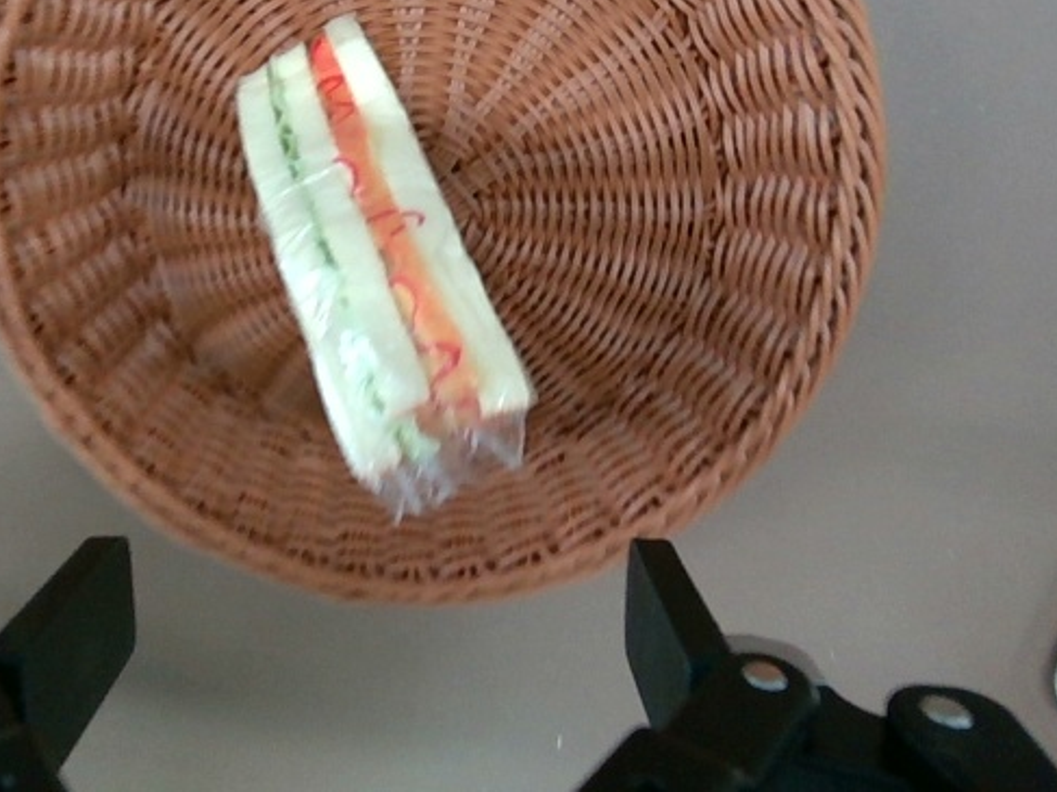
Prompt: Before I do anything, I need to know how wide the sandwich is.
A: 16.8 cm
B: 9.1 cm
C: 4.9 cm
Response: C

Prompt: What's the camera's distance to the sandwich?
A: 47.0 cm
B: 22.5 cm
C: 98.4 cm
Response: B

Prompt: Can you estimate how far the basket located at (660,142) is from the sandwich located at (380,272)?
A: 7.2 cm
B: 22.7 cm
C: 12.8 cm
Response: C

